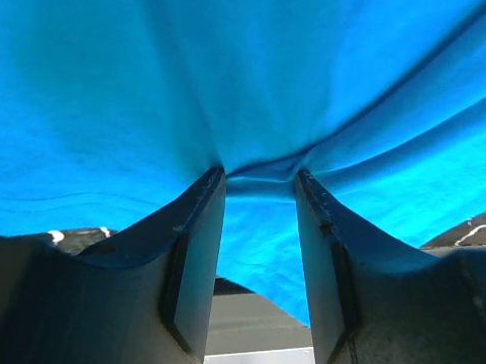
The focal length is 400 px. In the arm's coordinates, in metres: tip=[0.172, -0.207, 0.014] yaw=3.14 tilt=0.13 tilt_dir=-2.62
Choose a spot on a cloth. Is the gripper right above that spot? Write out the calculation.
Cloth: pixel (243, 33)
Spot straight below the gripper: (258, 179)
Error right in the image ≈ -0.003 m
Error up in the image ≈ 0.062 m
Image right, in the arm's axes = (cos(yaw), sin(yaw)) = (cos(3.14), sin(3.14)) = (-1.000, 0.002)
Image up, in the arm's axes = (-sin(yaw), cos(yaw)) = (-0.002, -1.000)
Move = error right × image right + error up × image up = -0.003 × (-1.000, 0.002) + 0.062 × (-0.002, -1.000) = (0.003, -0.062) m
New position = tip + move = (0.172, -0.207) + (0.003, -0.062) = (0.175, -0.269) m
Length of the move = √(0.003² + (-0.062)²) = 0.062 m
Lined up (within 0.02 m)? 0.062 ≥ 0.02, so no
